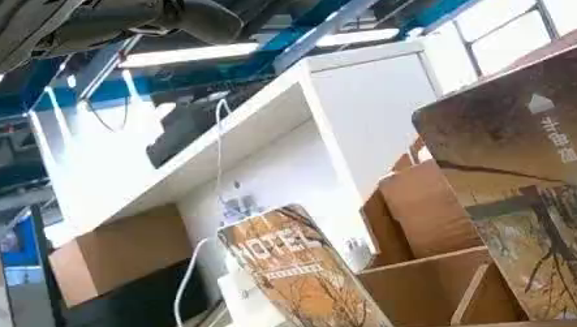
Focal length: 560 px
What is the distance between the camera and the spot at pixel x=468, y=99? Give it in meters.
0.104 m
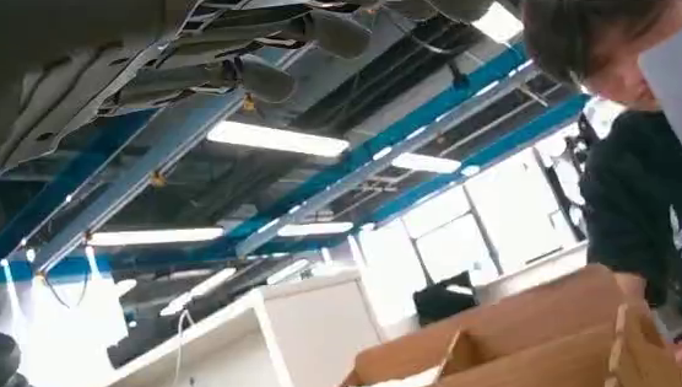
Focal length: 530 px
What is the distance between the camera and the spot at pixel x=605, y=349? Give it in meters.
0.217 m
